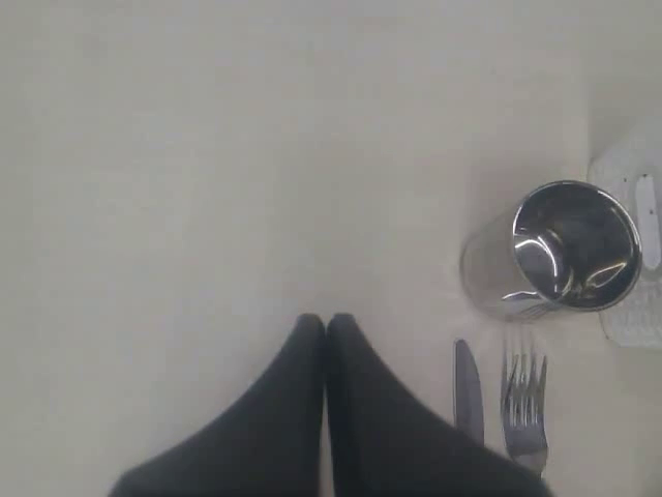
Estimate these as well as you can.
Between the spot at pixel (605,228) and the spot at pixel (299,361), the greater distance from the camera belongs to the spot at pixel (605,228).
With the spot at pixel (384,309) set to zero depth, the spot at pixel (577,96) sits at 6 cm.
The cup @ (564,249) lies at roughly 31 cm from the camera.
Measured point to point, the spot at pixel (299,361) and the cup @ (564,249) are 27 cm apart.
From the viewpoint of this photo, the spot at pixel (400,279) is 33 cm away.
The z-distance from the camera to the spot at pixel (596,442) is 31 cm.
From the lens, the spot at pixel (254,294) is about 32 cm away.
